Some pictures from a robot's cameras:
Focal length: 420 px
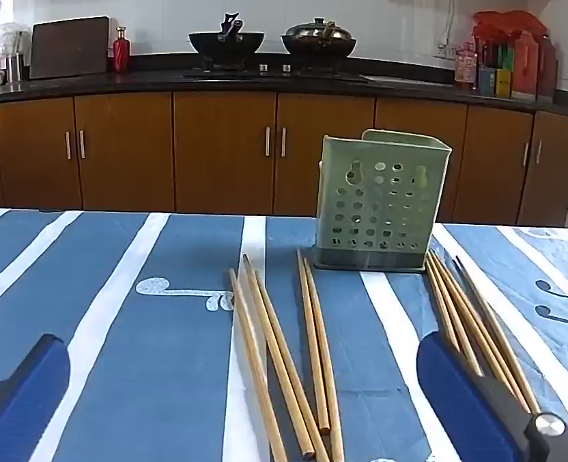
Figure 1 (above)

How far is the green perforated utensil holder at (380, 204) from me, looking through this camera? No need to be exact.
0.4 m

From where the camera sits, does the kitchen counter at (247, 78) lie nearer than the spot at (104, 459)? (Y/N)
N

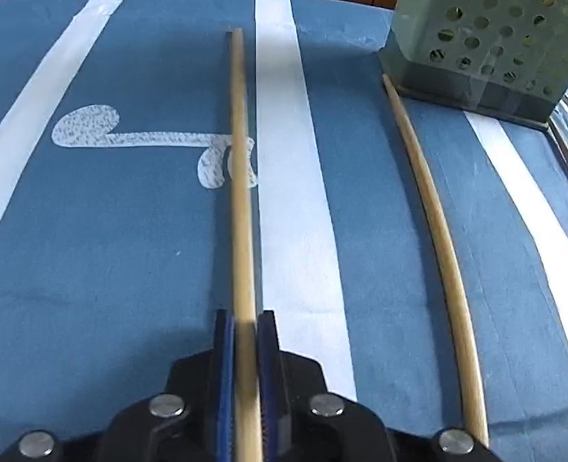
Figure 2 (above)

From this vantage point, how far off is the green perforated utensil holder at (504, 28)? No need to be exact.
0.2 m

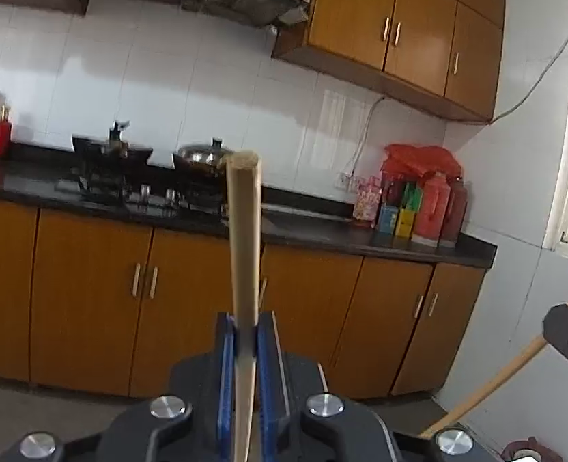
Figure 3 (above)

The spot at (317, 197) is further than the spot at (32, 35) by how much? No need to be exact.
0.6 m

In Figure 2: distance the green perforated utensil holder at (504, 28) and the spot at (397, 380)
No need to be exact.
0.2 m

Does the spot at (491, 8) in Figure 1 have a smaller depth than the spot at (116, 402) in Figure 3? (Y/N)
N

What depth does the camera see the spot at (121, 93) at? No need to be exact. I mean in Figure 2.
0.2 m

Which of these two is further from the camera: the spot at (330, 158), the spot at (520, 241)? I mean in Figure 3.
the spot at (330, 158)

